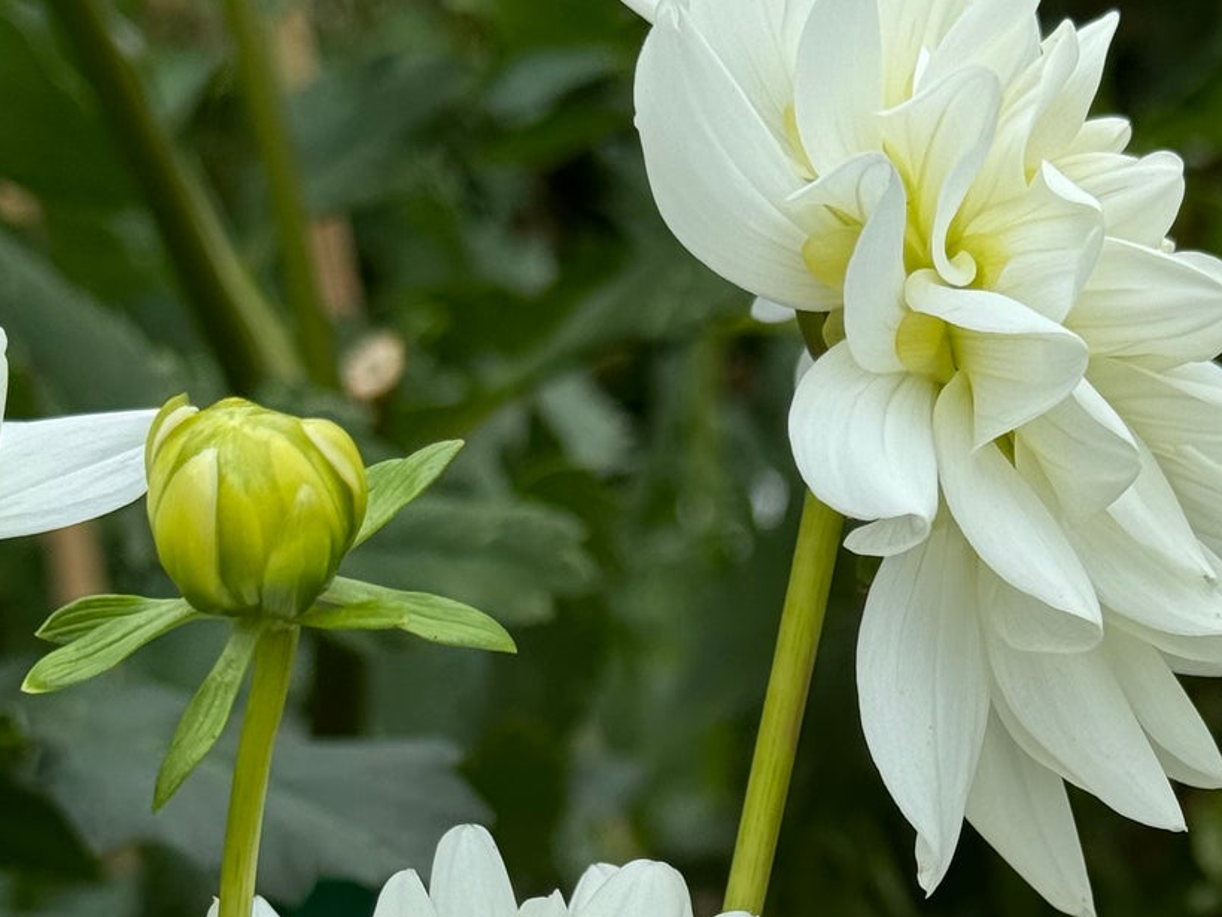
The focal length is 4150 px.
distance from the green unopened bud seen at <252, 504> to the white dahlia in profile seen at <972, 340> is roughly 73 mm
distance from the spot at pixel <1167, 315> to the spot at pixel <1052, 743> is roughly 45 mm
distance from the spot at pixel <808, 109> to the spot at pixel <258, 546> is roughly 68 mm
